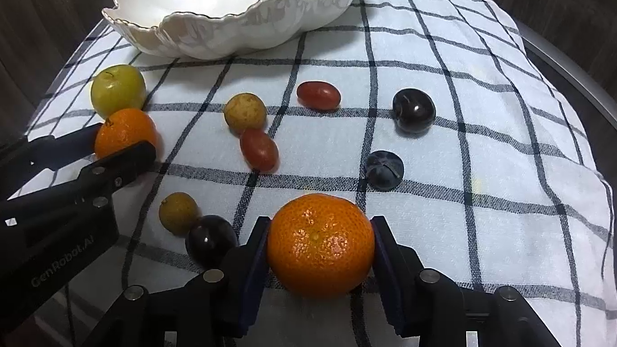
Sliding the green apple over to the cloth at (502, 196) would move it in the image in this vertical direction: down.
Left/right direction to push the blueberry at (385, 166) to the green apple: left.
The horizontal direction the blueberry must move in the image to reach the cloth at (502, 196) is right.
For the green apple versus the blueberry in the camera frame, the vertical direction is up.
